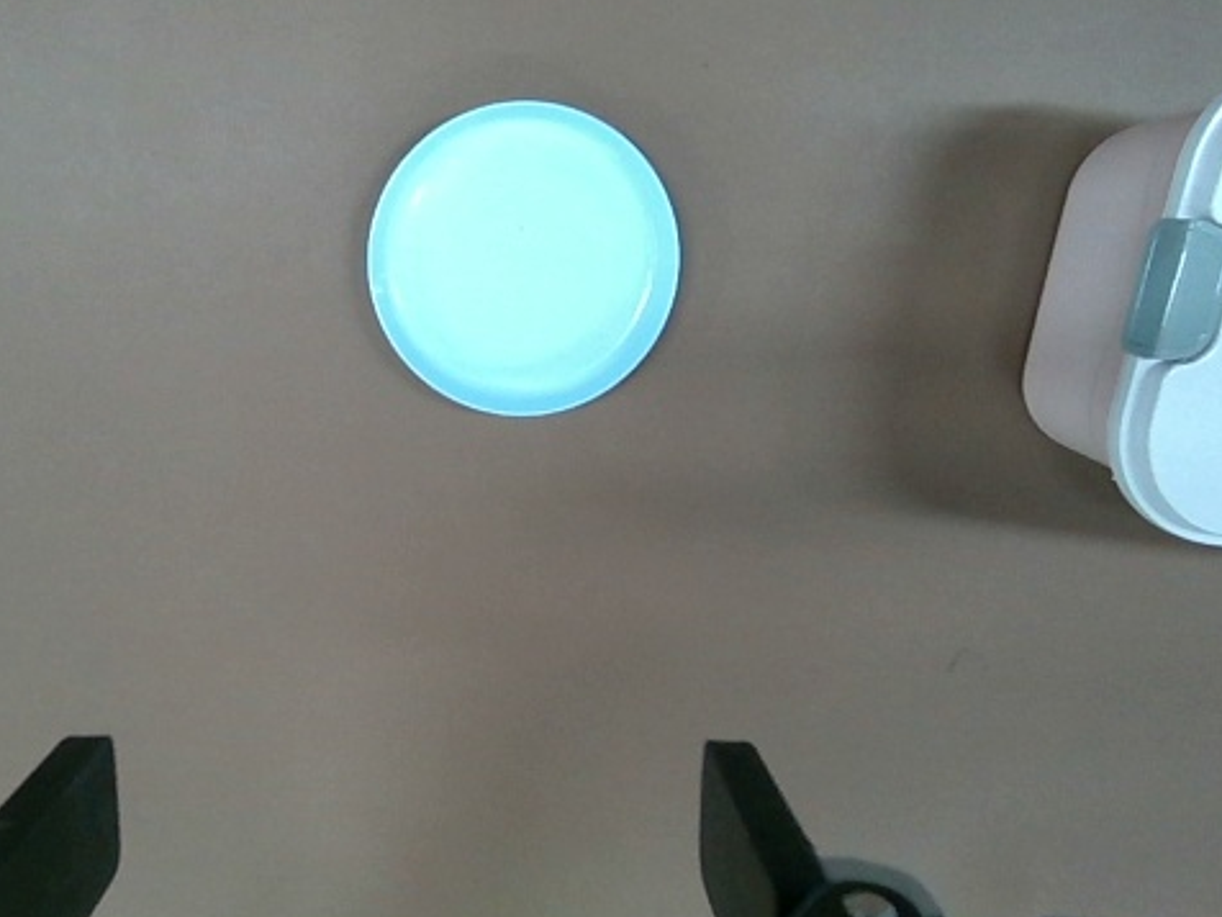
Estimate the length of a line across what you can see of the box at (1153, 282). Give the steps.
Physical size ≈ 21.4 cm
Edge pixels: (1153, 124), (1153, 522)
Size in the image = 522 − 124 = 398 px
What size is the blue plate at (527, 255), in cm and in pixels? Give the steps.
Physical size ≈ 18.7 cm
Edge pixels: (523, 101), (523, 417)
Size in the image = 417 − 101 = 316 px
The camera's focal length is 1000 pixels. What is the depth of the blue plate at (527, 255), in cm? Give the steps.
Depth = focal length × physical size ÷ size in the image = 1000 × 18.7 ÷ 316 = 59.2 cm
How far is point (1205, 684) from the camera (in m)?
0.668
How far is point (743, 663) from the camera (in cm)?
66.6
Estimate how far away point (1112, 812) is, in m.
0.688
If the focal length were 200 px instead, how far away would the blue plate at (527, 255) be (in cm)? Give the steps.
Depth = focal length × physical size ÷ size in the image = 200 × 18.7 ÷ 316 = 11.8 cm
